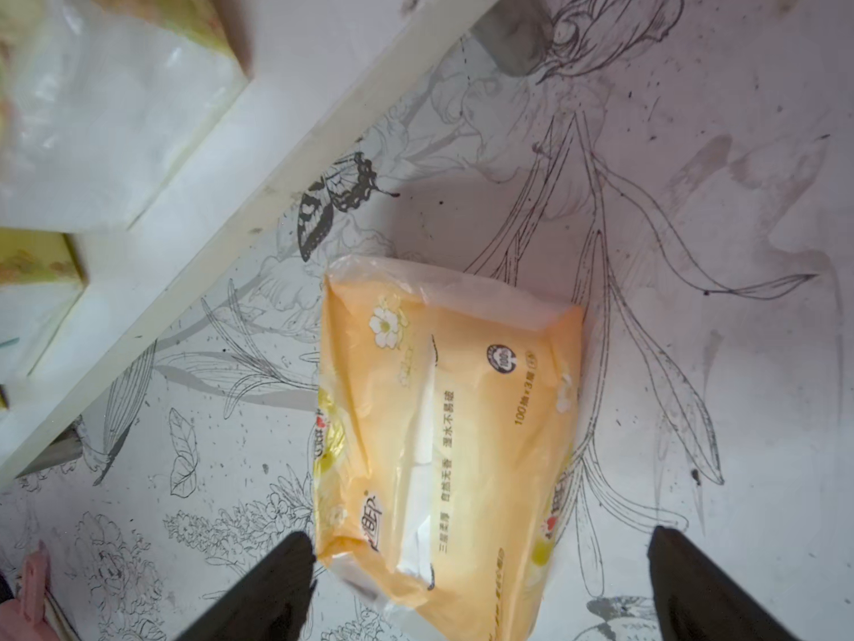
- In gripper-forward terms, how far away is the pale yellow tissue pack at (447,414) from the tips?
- 5.0 centimetres along the approach axis.
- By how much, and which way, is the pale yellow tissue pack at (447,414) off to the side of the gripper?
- Roughly 1.3 centimetres left for the pale yellow tissue pack at (447,414).
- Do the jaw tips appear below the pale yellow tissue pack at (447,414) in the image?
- Yes.
